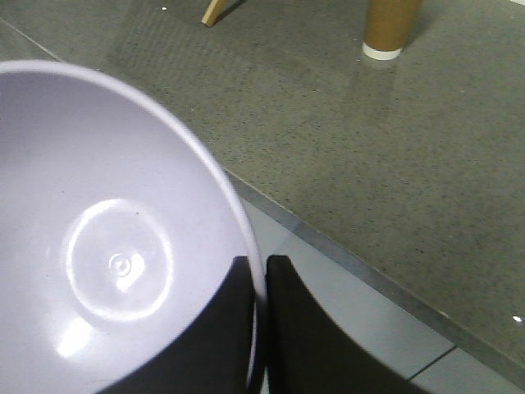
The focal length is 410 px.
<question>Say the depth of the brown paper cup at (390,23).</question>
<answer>The range from the camera to the brown paper cup at (390,23) is 0.575 metres.</answer>
